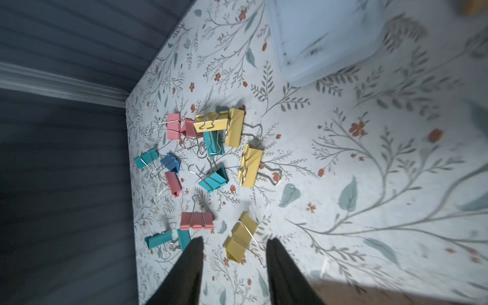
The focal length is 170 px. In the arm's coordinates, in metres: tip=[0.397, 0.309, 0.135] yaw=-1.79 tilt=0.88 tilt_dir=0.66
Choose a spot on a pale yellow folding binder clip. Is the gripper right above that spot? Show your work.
Pale yellow folding binder clip: pixel (248, 173)
Spot straight below the gripper: (314, 204)
Error right in the image ≈ -0.079 m
Error up in the image ≈ 0.028 m
Image right, in the arm's axes = (cos(yaw), sin(yaw)) = (cos(-1.79), sin(-1.79)) = (-0.217, -0.976)
Image up, in the arm's axes = (-sin(yaw), cos(yaw)) = (0.976, -0.217)
Move = error right × image right + error up × image up = -0.079 × (-0.217, -0.976) + 0.028 × (0.976, -0.217) = (0.044, 0.071) m
Target = tip + move = (0.397, 0.309) + (0.044, 0.071) = (0.441, 0.380) m
Distance to move = √(0.044² + 0.071²) = 0.084 m
Lined up (within 0.02 m)? 0.084 ≥ 0.02, so no
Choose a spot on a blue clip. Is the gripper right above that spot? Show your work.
Blue clip: pixel (170, 160)
Spot straight below the gripper: (314, 204)
Error right in the image ≈ -0.295 m
Error up in the image ≈ 0.042 m
Image right, in the arm's axes = (cos(yaw), sin(yaw)) = (cos(-1.79), sin(-1.79)) = (-0.217, -0.976)
Image up, in the arm's axes = (-sin(yaw), cos(yaw)) = (0.976, -0.217)
Move = error right × image right + error up × image up = -0.295 × (-0.217, -0.976) + 0.042 × (0.976, -0.217) = (0.105, 0.279) m
Target = tip + move = (0.397, 0.309) + (0.105, 0.279) = (0.502, 0.588) m
Distance to move = √(0.105² + 0.279²) = 0.298 m
Lined up (within 0.02 m)? 0.298 ≥ 0.02, so no
